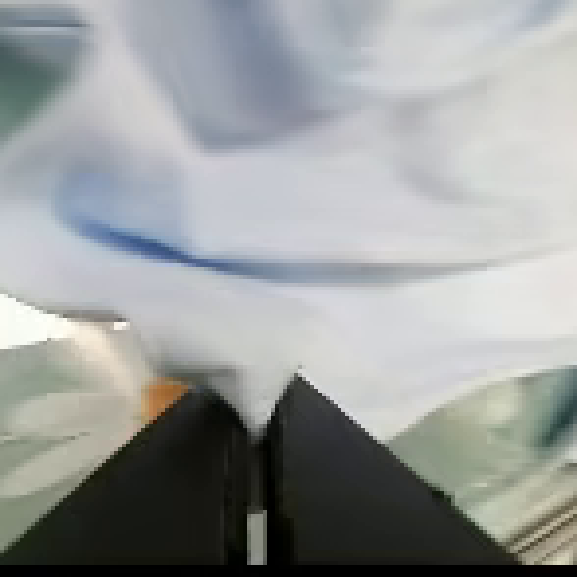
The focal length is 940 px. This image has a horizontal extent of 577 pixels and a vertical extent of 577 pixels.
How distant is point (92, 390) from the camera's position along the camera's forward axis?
0.237 metres

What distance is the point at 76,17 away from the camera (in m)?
0.170

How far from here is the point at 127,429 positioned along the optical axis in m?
0.255

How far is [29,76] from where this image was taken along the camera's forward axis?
174 millimetres

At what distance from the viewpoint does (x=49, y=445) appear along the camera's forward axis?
0.780ft

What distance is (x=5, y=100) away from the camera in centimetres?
17.4

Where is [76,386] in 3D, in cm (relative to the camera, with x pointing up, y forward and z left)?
(-2.4, 23.3, 5.2)

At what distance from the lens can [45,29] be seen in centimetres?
16.8

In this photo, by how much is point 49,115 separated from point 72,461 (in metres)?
0.104

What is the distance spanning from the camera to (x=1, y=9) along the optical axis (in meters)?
0.160

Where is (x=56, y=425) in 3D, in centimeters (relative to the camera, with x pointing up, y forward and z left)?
(-3.4, 23.6, 5.8)

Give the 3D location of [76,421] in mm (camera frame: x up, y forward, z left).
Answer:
(-34, 240, 54)

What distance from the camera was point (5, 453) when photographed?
9.00 inches
